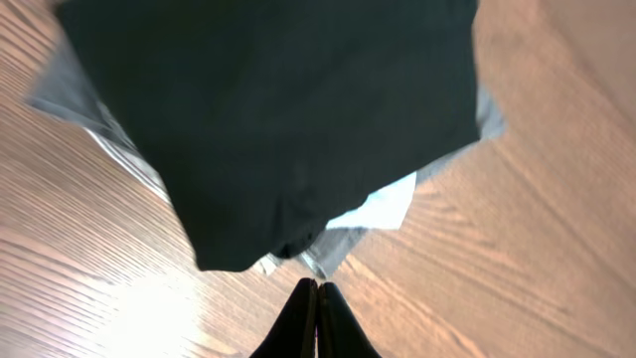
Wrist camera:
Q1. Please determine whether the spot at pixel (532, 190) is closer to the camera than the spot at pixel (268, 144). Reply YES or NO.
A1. NO

